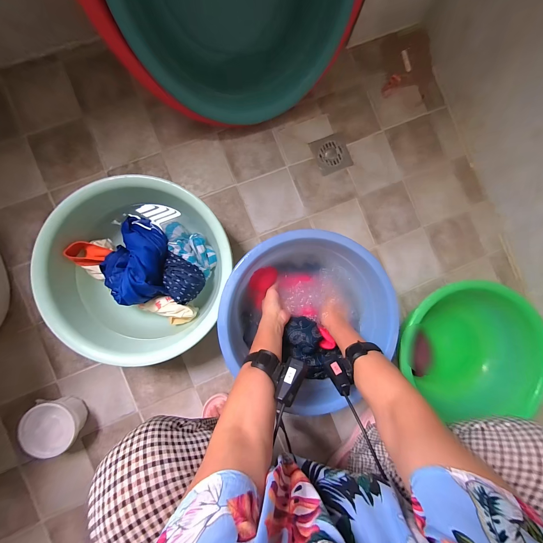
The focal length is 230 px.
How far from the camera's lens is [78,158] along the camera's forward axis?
57.9cm

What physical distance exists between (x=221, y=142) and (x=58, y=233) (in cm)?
42.8

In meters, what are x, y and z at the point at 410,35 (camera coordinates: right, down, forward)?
(0.380, -0.644, 0.625)

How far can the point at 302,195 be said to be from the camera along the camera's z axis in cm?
63.1

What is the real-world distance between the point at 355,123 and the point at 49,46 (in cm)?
79.1

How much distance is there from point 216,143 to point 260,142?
0.116 meters

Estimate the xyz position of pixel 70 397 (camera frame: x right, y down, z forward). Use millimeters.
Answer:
(-494, 310, 564)

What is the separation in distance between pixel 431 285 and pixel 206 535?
2.314 feet

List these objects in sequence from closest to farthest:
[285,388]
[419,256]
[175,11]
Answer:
[285,388]
[175,11]
[419,256]

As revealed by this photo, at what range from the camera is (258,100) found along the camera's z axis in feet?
1.971

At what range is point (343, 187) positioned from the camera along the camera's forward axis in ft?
2.116

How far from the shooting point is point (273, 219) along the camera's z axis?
62.4 centimetres

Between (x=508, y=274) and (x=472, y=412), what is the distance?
404mm

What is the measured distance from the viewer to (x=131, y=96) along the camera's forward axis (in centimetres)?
59.8

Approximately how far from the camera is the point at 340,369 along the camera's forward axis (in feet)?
1.363

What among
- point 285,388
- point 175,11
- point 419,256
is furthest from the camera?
point 419,256

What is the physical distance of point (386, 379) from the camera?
34.7cm

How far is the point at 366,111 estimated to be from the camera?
2.137ft

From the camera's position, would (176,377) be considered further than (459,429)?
Yes

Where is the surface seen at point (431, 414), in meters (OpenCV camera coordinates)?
(0.204, 0.182, 0.291)

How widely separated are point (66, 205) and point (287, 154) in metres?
0.520

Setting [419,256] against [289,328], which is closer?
[289,328]

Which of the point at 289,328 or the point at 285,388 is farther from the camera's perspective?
the point at 289,328
